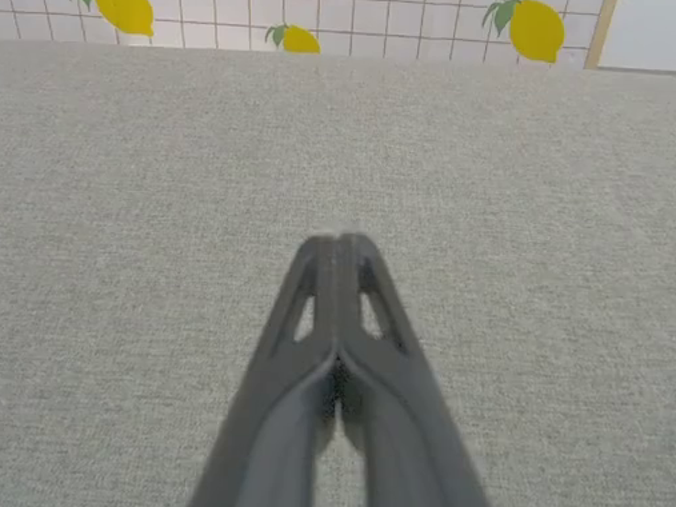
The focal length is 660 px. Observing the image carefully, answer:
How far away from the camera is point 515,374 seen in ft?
0.72

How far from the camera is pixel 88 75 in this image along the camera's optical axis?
1.252 ft

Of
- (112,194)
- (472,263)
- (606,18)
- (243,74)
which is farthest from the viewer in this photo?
(606,18)

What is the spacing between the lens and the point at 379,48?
929 millimetres

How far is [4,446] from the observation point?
0.19 meters

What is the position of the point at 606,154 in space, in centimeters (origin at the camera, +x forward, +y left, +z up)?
(33.1, -13.5, 5.1)

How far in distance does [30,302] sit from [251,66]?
0.756 ft

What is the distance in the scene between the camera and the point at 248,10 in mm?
901

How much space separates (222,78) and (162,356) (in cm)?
21.8

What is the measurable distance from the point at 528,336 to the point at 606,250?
64mm

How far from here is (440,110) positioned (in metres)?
0.36

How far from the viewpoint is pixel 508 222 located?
27.8cm

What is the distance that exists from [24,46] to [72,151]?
0.562ft

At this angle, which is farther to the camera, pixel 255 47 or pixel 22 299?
pixel 255 47

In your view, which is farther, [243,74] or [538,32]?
[538,32]

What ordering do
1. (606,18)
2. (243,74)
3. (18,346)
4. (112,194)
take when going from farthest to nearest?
(606,18) → (243,74) → (112,194) → (18,346)

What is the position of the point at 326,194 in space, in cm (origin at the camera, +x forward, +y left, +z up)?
(28.8, 0.5, 2.7)

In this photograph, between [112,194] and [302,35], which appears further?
[302,35]

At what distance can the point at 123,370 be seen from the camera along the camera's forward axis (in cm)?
21.4

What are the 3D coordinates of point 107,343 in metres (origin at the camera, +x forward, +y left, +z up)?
(0.221, 0.079, -0.030)

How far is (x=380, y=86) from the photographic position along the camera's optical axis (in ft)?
1.28

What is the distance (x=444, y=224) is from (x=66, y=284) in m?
0.15

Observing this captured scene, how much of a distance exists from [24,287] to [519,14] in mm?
835
